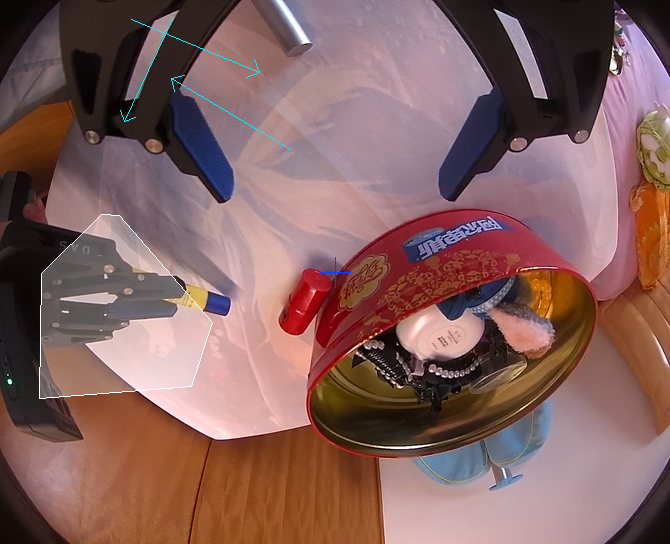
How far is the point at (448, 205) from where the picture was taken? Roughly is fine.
17cm.
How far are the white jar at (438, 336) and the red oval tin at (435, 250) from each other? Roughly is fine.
9cm.
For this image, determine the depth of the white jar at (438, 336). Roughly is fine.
20cm.
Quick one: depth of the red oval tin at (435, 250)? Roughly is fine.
14cm.
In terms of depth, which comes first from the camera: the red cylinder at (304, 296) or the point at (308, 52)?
The point at (308, 52).
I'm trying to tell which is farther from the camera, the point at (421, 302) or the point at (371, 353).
The point at (371, 353).
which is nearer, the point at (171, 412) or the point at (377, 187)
The point at (377, 187).
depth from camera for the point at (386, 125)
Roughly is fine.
14cm.
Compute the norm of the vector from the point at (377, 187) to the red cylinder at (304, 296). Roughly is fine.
9cm.
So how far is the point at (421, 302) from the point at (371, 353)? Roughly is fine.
11cm.
